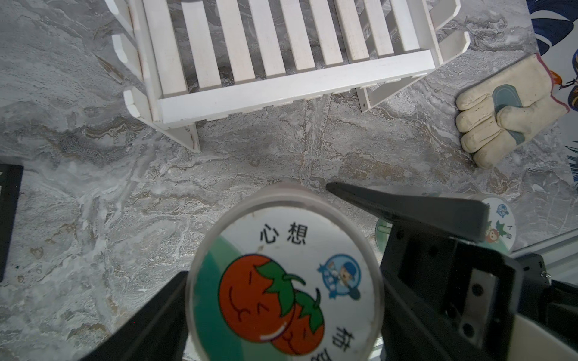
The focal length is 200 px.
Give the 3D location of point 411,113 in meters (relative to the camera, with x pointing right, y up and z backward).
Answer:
(0.231, 0.096, -0.368)

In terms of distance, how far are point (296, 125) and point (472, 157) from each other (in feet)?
1.12

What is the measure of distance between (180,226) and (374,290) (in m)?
0.28

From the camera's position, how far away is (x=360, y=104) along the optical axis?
0.35 m

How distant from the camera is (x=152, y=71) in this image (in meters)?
0.17

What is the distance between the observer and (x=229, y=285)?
8.1 centimetres

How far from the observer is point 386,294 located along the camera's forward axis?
0.08 metres

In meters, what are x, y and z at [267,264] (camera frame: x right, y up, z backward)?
(-0.007, -0.036, -0.082)

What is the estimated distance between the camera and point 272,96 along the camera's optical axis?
17.9 centimetres

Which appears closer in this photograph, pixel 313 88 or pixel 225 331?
pixel 225 331

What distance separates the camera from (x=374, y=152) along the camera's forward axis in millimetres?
350

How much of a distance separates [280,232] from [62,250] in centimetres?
35.1

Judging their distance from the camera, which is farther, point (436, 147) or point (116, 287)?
point (436, 147)

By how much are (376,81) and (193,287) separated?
218 millimetres

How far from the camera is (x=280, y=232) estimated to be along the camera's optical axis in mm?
83

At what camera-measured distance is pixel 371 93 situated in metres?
0.33

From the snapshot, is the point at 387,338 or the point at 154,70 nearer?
the point at 387,338
